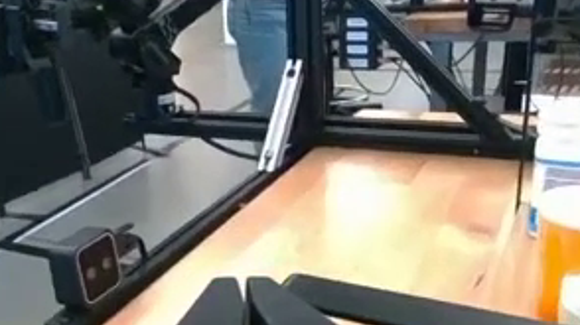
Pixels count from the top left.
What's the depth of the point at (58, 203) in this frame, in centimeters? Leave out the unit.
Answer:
305.3
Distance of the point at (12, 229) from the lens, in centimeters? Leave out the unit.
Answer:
281.7
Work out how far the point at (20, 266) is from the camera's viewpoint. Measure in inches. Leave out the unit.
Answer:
95.3
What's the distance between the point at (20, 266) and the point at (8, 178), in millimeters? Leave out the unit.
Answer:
578
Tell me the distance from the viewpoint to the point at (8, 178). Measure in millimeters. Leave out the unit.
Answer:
2824
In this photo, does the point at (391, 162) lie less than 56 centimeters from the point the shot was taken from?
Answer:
nope
